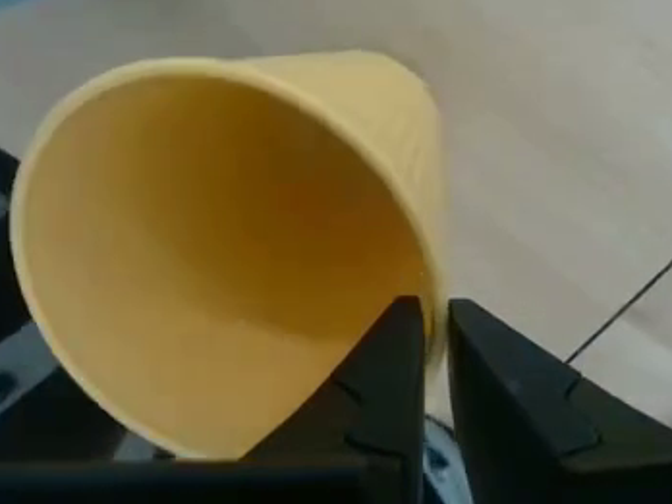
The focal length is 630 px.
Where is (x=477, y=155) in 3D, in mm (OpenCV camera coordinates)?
(53, -36, 231)

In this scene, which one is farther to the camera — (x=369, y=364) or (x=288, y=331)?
(x=288, y=331)

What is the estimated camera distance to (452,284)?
0.875 ft

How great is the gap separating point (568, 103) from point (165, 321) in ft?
0.501

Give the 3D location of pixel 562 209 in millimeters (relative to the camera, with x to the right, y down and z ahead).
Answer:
(89, -17, 240)

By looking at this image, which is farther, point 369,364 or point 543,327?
point 543,327

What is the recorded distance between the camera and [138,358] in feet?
0.461

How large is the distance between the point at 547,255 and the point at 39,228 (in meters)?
0.194

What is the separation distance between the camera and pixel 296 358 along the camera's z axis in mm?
163

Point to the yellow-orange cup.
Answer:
[219, 238]

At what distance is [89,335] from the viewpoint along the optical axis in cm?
13.3

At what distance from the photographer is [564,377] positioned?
0.248 ft

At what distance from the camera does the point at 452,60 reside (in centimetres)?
21.3

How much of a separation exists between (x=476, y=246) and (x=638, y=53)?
95 mm

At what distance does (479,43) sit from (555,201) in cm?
7.0

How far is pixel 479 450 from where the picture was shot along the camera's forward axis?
3.45 inches

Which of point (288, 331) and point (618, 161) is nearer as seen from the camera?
point (288, 331)

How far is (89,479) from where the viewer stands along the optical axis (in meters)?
0.037
